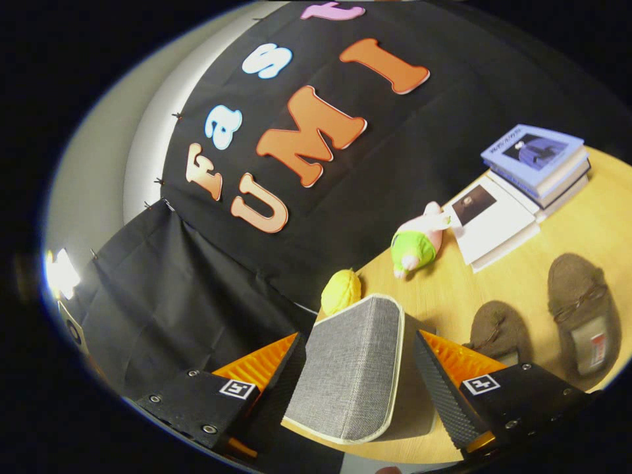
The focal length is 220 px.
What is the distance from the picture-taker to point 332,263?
3.318 ft

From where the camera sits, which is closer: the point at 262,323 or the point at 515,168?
the point at 515,168

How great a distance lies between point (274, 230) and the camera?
1.022 m

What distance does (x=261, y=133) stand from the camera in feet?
2.439

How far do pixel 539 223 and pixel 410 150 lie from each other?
0.476 metres

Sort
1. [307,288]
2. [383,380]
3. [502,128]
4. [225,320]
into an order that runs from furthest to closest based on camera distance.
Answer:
[307,288]
[225,320]
[502,128]
[383,380]

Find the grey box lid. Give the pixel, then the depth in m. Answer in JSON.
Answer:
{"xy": [353, 365], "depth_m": 0.222}

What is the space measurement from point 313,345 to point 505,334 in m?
0.326

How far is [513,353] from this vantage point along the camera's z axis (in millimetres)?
147

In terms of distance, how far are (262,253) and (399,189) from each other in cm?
79.2

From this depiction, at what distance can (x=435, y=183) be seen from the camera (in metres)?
0.624

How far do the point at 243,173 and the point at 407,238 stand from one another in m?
0.765

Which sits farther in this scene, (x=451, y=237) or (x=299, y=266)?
(x=299, y=266)

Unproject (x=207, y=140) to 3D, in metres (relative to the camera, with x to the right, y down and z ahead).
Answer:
(-0.555, -0.527, 0.851)

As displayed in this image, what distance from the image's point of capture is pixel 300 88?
584mm

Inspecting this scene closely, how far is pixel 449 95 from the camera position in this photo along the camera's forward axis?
16.73 inches

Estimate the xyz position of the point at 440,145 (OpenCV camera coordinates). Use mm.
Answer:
(376, -343, 544)

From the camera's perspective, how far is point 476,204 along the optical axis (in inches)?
15.84
